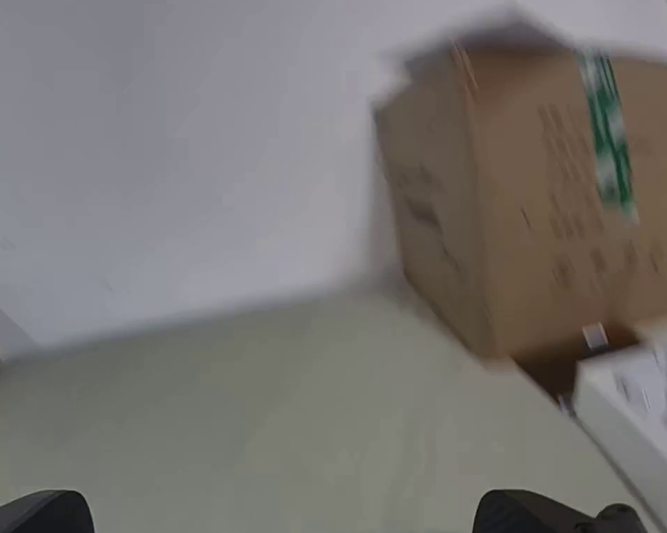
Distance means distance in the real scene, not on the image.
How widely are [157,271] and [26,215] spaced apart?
51.1cm

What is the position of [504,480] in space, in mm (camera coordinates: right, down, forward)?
(202, 233, 384)

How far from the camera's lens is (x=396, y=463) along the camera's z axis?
44.6 cm

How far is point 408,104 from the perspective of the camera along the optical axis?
776mm

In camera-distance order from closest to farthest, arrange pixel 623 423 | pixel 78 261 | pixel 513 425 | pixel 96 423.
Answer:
1. pixel 623 423
2. pixel 513 425
3. pixel 96 423
4. pixel 78 261

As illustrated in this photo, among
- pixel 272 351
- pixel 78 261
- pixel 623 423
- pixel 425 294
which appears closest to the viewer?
pixel 623 423

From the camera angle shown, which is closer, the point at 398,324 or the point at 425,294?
the point at 398,324

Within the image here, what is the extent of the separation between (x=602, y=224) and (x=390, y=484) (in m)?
0.53

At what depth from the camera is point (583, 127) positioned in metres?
0.54

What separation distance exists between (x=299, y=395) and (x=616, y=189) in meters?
0.65

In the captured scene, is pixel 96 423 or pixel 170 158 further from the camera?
pixel 170 158

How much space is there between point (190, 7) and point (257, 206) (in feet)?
2.11

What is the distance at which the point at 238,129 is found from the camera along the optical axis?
1074 mm

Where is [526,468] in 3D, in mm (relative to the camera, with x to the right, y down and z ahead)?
(234, 224, 392)

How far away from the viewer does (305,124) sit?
1094 millimetres

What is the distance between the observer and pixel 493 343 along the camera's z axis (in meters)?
0.62

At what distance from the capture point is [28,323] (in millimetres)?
1115

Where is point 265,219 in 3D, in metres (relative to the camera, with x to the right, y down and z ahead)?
(-0.193, -0.137, 1.139)

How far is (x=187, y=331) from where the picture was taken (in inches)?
42.04

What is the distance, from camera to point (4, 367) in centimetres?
105.9

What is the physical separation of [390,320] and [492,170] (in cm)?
43.7

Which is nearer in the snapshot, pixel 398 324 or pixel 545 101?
pixel 545 101

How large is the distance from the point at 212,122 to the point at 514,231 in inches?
33.78
